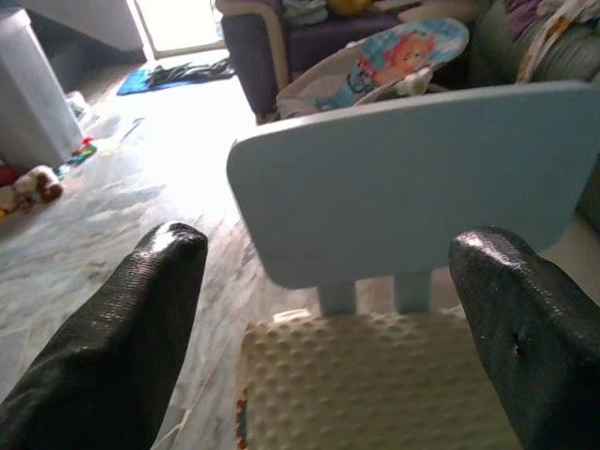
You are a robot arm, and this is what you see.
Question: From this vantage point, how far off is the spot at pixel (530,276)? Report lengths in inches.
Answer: about 2.8 in

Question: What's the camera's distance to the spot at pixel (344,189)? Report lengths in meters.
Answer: about 0.380 m

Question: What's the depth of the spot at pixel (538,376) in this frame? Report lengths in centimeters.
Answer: about 6.5 cm

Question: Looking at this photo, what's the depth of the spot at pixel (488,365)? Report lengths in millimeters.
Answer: about 83 mm

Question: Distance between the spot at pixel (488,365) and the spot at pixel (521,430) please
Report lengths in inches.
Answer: about 0.6 in

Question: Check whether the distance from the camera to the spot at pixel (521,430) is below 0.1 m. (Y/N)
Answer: Y

